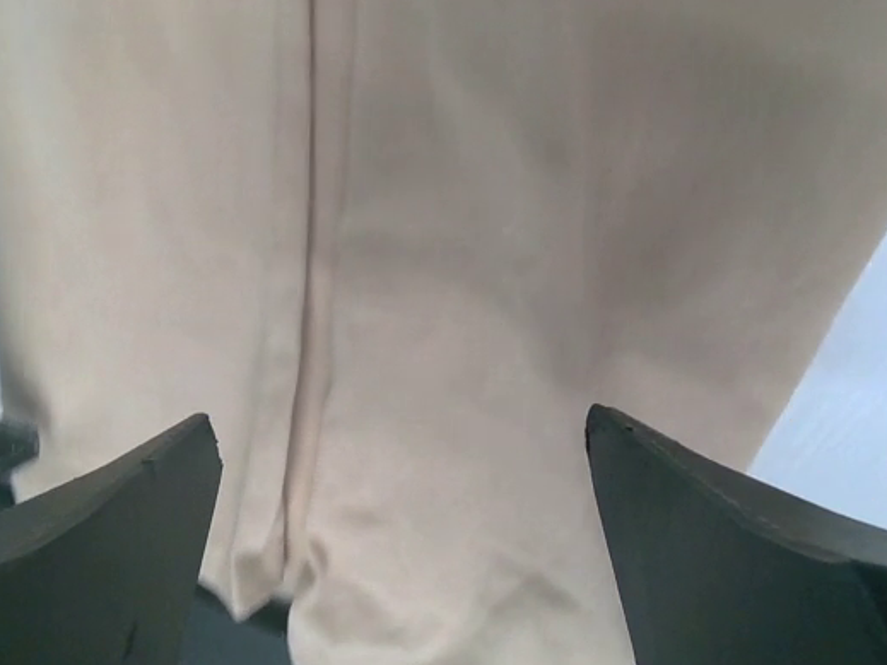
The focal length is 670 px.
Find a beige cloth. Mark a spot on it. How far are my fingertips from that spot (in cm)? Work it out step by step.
Where the fingertips would meet: pixel (401, 425), depth ≈ 14.9 cm
Beige cloth: pixel (422, 269), depth ≈ 18.7 cm
Ahead = object depth − fingertip depth = 18.7 − 14.9 = 3.8 cm
Right of the fingertips ≈ 0.6 cm
Down from the fingertips ≈ -3.9 cm
Distance = √(ahead² + right² + down²) = √(3.8² + 0.6² + (-3.9)²) = 5.5 cm
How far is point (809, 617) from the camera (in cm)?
6.8
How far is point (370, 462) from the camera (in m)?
0.225
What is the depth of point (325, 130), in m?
0.176
